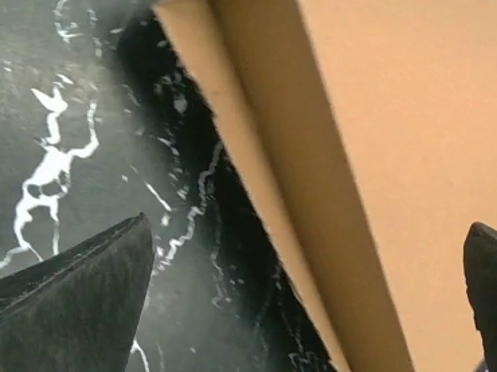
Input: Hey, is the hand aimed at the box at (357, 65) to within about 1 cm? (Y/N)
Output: N.
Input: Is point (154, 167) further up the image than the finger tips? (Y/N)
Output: Y.
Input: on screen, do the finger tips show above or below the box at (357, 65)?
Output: Below.
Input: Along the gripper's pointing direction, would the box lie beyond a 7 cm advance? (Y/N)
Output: Y.
